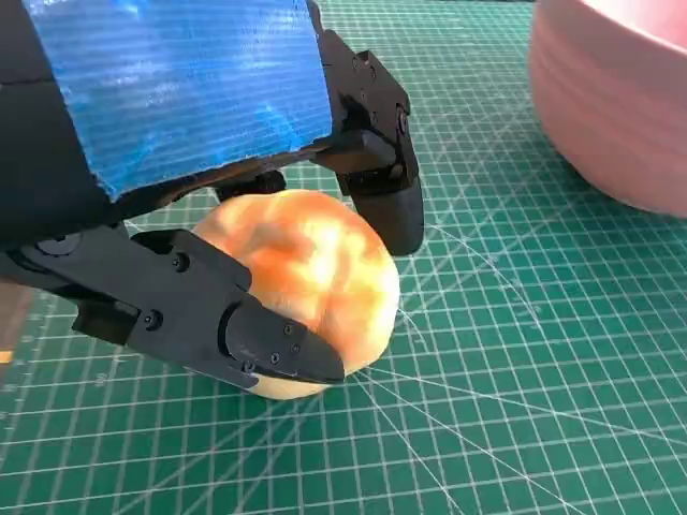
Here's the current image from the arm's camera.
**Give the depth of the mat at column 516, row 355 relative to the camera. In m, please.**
Approximately 0.171 meters.

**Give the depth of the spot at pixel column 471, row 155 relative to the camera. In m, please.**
Approximately 0.251 meters.

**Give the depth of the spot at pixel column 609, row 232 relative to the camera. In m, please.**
Approximately 0.219 meters.

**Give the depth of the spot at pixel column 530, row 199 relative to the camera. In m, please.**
Approximately 0.231 meters.

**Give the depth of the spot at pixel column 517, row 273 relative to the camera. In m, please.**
Approximately 0.198 meters.

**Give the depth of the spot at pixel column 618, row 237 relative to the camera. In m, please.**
Approximately 0.217 meters.

